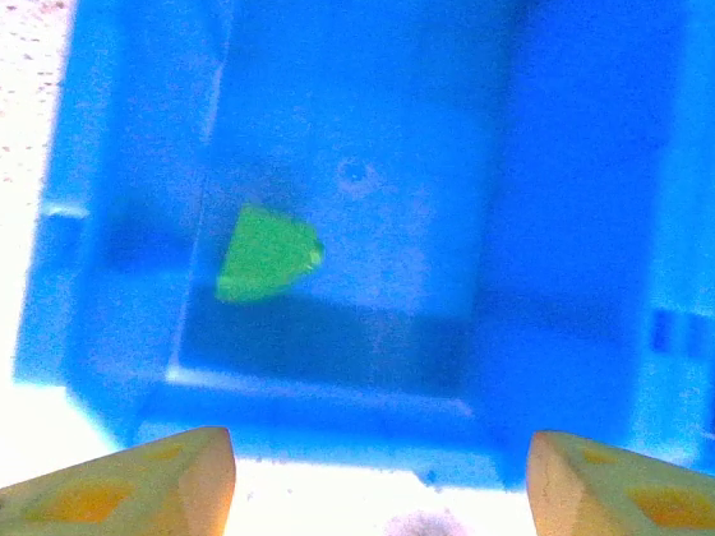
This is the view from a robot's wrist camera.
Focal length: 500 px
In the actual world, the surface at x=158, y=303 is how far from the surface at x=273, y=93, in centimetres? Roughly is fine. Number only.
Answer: 10
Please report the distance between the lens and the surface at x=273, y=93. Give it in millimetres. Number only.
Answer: 216
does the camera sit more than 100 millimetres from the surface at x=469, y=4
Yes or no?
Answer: Yes
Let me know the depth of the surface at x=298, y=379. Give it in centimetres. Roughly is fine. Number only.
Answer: 22
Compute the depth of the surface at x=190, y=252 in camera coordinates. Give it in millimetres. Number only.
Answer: 205
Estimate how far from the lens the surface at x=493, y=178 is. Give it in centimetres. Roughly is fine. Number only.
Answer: 23
